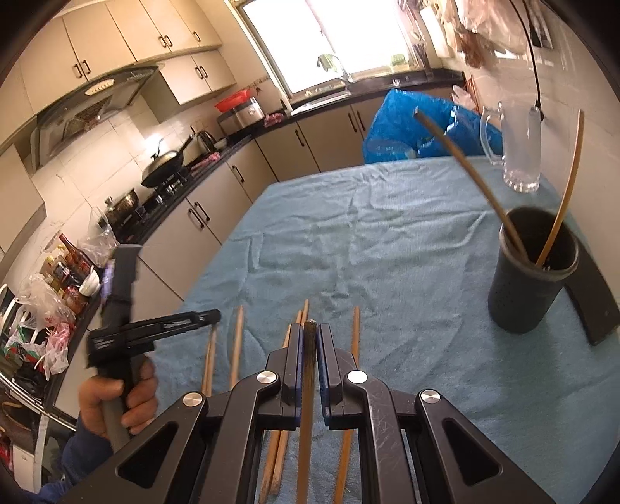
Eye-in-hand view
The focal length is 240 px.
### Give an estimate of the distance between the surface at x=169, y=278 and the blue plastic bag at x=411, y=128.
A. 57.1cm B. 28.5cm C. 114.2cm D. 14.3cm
C. 114.2cm

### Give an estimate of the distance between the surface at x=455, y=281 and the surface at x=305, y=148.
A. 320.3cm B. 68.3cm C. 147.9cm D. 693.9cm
C. 147.9cm

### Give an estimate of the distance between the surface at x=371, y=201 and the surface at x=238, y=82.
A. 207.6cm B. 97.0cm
A. 207.6cm

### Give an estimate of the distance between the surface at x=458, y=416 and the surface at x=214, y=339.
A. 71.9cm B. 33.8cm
B. 33.8cm

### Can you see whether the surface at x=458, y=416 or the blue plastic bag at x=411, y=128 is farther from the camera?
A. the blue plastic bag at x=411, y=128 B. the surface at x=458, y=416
A. the blue plastic bag at x=411, y=128

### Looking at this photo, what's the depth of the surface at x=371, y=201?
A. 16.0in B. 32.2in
A. 16.0in

